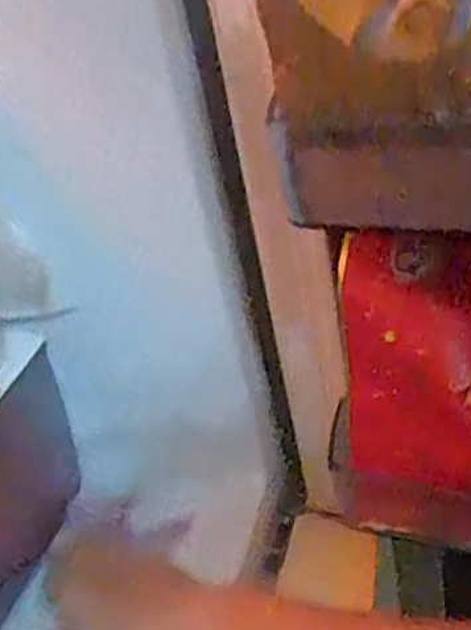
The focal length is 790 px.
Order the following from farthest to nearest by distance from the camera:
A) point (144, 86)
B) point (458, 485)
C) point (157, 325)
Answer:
point (157, 325) → point (144, 86) → point (458, 485)

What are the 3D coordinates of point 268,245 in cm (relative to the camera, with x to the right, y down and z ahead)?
(2.1, -3.9, 48.9)

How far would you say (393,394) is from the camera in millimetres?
394

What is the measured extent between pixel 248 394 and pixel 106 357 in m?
0.098

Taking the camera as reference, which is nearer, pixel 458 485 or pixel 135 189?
pixel 458 485

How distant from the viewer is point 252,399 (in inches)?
22.11

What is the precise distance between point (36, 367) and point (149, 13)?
0.727 feet

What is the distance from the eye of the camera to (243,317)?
54.6 cm

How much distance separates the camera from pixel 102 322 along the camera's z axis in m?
0.539

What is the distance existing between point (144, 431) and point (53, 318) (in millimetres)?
97

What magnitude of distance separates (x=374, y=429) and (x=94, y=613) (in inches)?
8.07

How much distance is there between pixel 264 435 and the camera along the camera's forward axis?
0.570 meters

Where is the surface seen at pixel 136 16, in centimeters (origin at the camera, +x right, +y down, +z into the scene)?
(-4.8, -15.1, 46.7)

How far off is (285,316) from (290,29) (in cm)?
21.4

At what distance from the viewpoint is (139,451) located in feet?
1.860

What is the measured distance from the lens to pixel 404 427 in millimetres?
394

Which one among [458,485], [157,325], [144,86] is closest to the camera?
[458,485]

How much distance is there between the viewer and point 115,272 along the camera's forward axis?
0.525 m

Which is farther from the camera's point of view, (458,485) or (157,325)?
(157,325)

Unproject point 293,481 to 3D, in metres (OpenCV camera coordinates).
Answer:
(0.042, 0.123, 0.578)

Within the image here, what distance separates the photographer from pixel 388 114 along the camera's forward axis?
313 millimetres

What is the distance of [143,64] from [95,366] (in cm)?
18.8

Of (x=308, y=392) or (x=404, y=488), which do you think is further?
(x=308, y=392)
